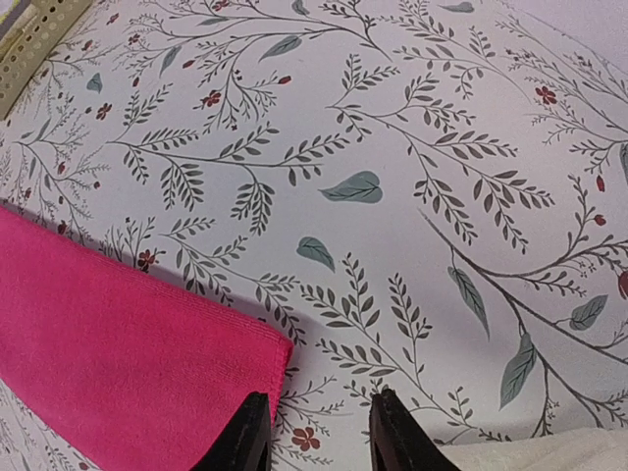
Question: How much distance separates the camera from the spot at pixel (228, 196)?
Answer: ~19 centimetres

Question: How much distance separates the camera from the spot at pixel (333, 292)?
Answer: ~16 centimetres

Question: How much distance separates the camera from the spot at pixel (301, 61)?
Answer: ~20 centimetres

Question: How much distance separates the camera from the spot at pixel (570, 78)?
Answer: ~17 centimetres

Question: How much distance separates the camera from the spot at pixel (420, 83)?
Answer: ~18 centimetres

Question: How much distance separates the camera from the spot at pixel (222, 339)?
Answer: ~16 centimetres

